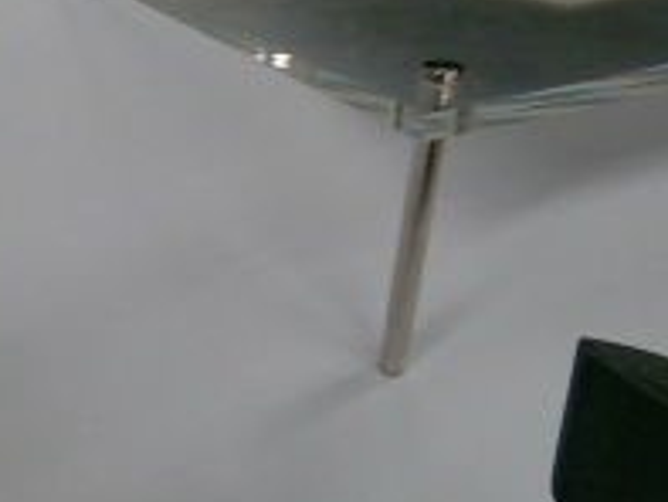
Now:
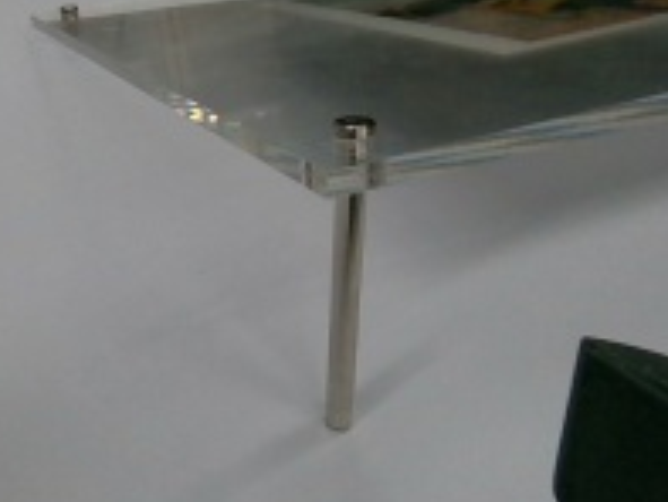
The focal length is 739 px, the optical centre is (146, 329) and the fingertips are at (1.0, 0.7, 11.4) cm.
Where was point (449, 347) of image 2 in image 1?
[497, 298]
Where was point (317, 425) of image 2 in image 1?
[370, 370]
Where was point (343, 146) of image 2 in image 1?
[429, 90]
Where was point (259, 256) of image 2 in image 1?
[309, 202]
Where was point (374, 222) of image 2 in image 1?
[451, 168]
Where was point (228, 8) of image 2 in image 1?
out of view
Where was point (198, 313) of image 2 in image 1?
[249, 258]
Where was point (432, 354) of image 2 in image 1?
[481, 304]
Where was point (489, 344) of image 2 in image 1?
[536, 296]
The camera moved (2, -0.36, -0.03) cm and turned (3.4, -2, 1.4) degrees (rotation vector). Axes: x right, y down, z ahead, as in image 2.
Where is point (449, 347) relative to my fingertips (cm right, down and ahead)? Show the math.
In image 1: (497, 298)
Lens distortion: small
With the camera's turn undone = (497, 298) rotated by (-3.4, 2, -1.4) degrees = (528, 333)
Shift in x = 528 - 449 = 79 px
Pixels from centre = 528 - 146 = 382 px
Depth = (focal length * move right - pixels from centre * move ahead) / shift = (739 * 2 - 382 * (-0.03)) / 79 = (1478 - (-11.46)) / 79 = 1489.46 / 79 = 18.9 cm
Right of the camera = (x - centre x) * depth / focal length = (449 - 146) * 18.9 / 739 = 7.7 cm
Down from the camera = (y - centre y) * depth / focal length = (347 - 329) * 18.9 / 739 = 0.5 cm
Offset = (right, down, depth) - fingertips = (7.7, 0.5, 18.9) - (1.0, 0.7, 11.4) = (6.7, -0.2, 7.5) cm
Between the fingers? no
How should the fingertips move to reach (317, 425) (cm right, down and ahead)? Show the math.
In image 1: (370, 370)
Lens distortion: small
With the camera's turn undone = (370, 370) rotated by (-3.4, 2, -1.4) degrees = (401, 409)
Shift in x = 401 - 317 = 84 px
Pixels from centre = 401 - 146 = 255 px
Depth = (focal length * move right - pixels from centre * move ahead) / shift = (739 * 2 - 255 * (-0.03)) / 84 = (1478 - (-7.65)) / 84 = 1485.65 / 84 = 17.7 cm
Right of the camera = (x - centre x) * depth / focal length = (317 - 146) * 17.7 / 739 = 4.1 cm
Down from the camera = (y - centre y) * depth / focal length = (425 - 329) * 17.7 / 739 = 2.3 cm
Offset = (right, down, depth) - fingertips = (4.1, 2.3, 17.7) - (1.0, 0.7, 11.4) = (3.1, 1.6, 6.3) cm
Between the fingers? no
